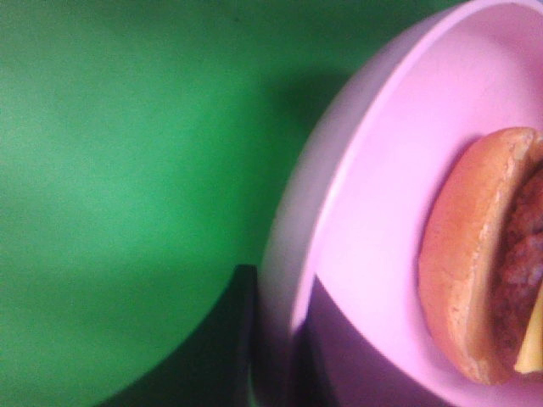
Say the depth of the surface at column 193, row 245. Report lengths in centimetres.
18.5 cm.
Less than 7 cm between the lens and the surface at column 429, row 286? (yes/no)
No.
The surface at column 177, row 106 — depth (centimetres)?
16.9 cm.
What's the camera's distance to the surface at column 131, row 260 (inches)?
6.7 in.
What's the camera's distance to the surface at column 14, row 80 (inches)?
5.4 in.
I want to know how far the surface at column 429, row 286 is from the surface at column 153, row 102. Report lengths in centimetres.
13.0 cm.
